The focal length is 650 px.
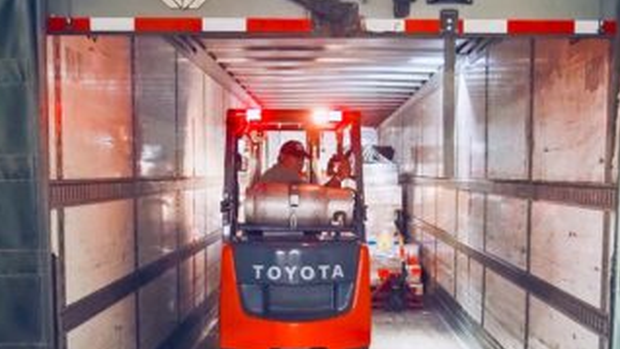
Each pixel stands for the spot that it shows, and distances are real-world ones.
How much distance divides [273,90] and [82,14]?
785cm

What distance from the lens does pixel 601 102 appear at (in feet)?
13.8

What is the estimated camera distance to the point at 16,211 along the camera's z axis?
11.4 ft

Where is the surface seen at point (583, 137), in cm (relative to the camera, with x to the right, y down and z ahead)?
(194, -25, 453)

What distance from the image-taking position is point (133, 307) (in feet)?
19.5

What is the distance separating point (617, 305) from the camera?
11.1ft

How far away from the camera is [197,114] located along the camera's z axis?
8.94 meters

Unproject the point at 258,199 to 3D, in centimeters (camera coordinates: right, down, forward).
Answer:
(-49, 25, 622)

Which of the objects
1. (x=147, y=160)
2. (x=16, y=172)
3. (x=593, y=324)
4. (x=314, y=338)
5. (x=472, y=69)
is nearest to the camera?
(x=16, y=172)

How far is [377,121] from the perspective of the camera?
15.6 m

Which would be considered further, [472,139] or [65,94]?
[472,139]

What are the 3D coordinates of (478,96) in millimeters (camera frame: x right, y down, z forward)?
(2016, -913, 7686)

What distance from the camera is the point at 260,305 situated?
547 cm

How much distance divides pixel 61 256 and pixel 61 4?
160 cm

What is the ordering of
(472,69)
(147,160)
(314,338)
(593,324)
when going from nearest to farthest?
(593,324)
(314,338)
(147,160)
(472,69)

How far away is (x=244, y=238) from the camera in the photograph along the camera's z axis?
6163 millimetres

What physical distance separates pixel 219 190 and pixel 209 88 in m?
2.32

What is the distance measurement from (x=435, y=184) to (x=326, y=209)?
480 cm

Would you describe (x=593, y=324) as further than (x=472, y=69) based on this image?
No

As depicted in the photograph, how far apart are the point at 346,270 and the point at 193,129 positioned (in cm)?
393

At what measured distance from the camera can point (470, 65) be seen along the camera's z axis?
798cm

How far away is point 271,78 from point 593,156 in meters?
6.44

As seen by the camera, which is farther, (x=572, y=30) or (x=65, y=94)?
(x=65, y=94)
